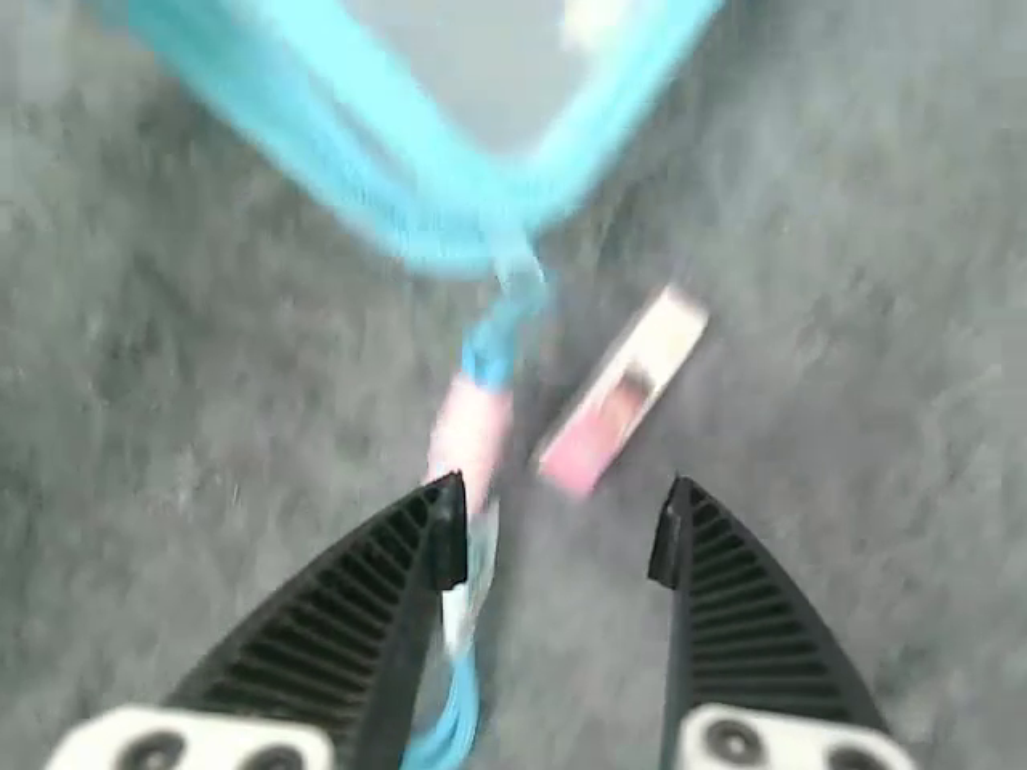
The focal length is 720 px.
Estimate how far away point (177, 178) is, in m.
0.195
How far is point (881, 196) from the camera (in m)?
0.214
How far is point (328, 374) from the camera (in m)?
0.203
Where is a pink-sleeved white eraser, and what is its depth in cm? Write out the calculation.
Location: (639, 364)
Edge pixels: (554, 483), (687, 298)
Span in pixels = √((687 - 554)² + (483 - 298)²) = 228 px
Physical span ≈ 6.2 cm
Distance from the camera = focal length × physical span / span in pixels = 720 × 6.2 / 228 = 19.6 cm
